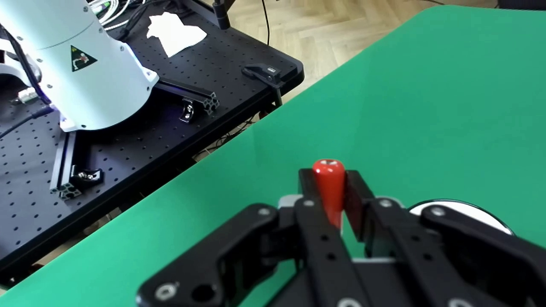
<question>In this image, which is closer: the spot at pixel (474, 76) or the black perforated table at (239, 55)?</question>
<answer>The spot at pixel (474, 76)</answer>
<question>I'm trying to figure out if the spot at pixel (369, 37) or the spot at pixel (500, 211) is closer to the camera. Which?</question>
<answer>The spot at pixel (500, 211)</answer>
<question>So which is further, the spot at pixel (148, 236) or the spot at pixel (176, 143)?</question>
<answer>The spot at pixel (176, 143)</answer>
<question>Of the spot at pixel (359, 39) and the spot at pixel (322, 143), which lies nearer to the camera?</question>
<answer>The spot at pixel (322, 143)</answer>
